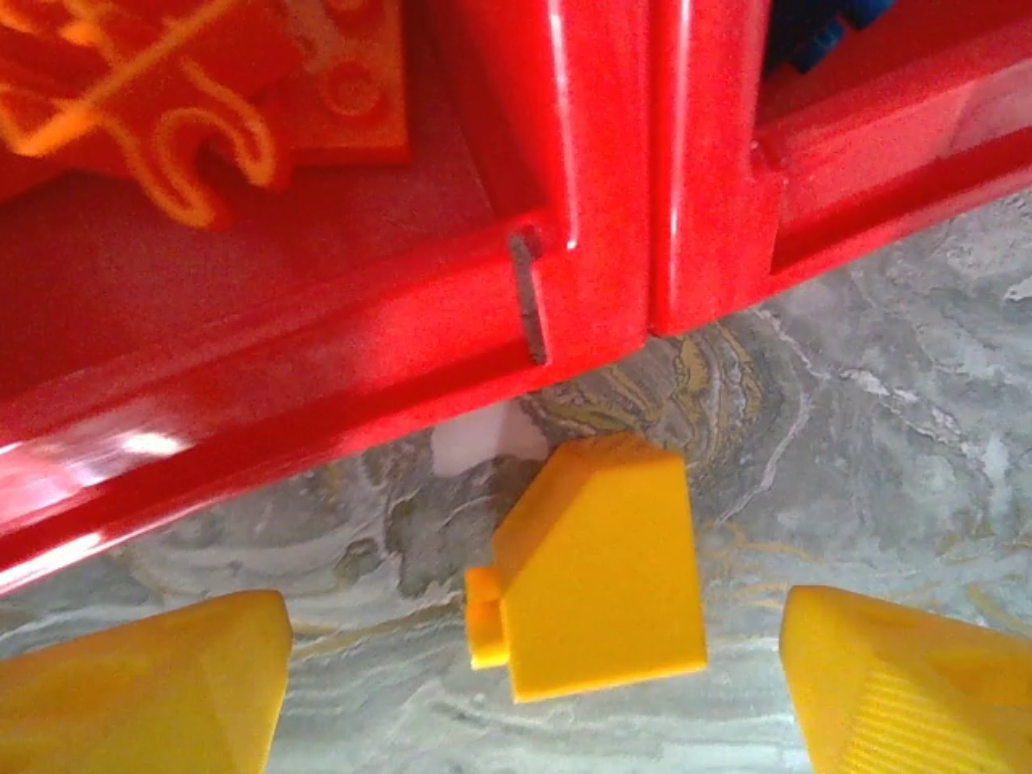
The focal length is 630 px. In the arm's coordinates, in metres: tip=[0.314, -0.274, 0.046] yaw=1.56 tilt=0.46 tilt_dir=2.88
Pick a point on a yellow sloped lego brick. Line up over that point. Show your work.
Yellow sloped lego brick: at (599, 565)
Going straight down, the gripper lands at: (532, 625)
Error right in the image ≈ 0.009 m
Error up in the image ≈ 0.010 m
Image right, in the arm's axes = (cos(yaw), sin(yaw)) = (cos(1.56), sin(1.56)) = (0.011, 1.000)
Image up, in the arm's axes = (-sin(yaw), cos(yaw)) = (-1.000, 0.011)
Move = error right × image right + error up × image up = 0.009 × (0.011, 1.000) + 0.010 × (-1.000, 0.011) = (-0.010, 0.009) m
Target = tip + move = (0.314, -0.274) + (-0.010, 0.009) = (0.304, -0.265) m
Length of the move = √((-0.010)² + 0.009²) = 0.013 m
Lined up to begin with (within 0.02 m)? 0.013 < 0.02, so yes
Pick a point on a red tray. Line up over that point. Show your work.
Red tray: at (613, 210)
Going straight down, the gripper lands at: (532, 625)
Error right in the image ≈ 0.005 m
Error up in the image ≈ 0.054 m
Image right, in the arm's axes = (cos(yaw), sin(yaw)) = (cos(1.56), sin(1.56)) = (0.011, 1.000)
Image up, in the arm's axes = (-sin(yaw), cos(yaw)) = (-1.000, 0.011)
Move = error right × image right + error up × image up = 0.005 × (0.011, 1.000) + 0.054 × (-1.000, 0.011) = (-0.054, 0.006) m
Target = tip + move = (0.314, -0.274) + (-0.054, 0.006) = (0.260, -0.268) m
Length of the move = √((-0.054)² + 0.006²) = 0.054 m
Lined up to begin with (within 0.02 m)? 0.054 ≥ 0.02, so no
